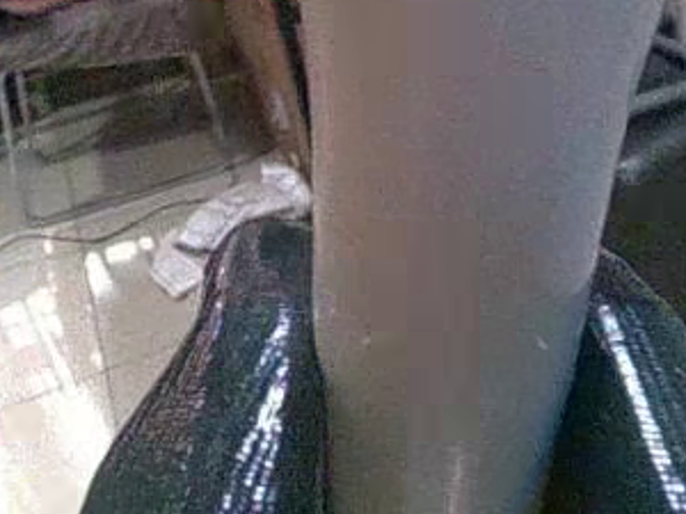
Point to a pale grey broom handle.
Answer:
(483, 74)

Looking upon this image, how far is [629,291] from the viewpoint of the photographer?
78 millimetres

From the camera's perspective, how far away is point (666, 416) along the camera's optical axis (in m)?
0.07

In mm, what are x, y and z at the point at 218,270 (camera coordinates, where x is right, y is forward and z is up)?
(-12, 90, -1)

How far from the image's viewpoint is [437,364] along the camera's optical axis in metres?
0.07

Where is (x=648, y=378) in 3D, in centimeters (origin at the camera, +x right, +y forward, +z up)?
(2.2, 6.9, -0.9)

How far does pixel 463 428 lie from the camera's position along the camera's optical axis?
0.07m

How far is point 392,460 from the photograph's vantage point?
71 millimetres

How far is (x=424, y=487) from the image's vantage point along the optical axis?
73 millimetres

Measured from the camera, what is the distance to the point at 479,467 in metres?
0.07

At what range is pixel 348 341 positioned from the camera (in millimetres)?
68
